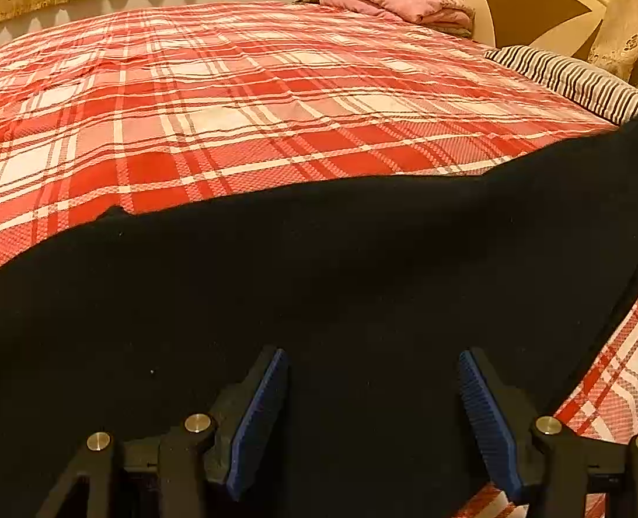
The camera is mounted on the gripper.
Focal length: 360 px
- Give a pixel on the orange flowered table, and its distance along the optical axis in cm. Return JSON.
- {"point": null, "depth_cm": null}
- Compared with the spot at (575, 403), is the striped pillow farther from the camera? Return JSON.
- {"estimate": true}
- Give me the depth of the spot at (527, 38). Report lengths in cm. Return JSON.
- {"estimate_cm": 95.7}
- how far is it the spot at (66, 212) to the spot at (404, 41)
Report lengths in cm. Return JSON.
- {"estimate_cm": 77.8}
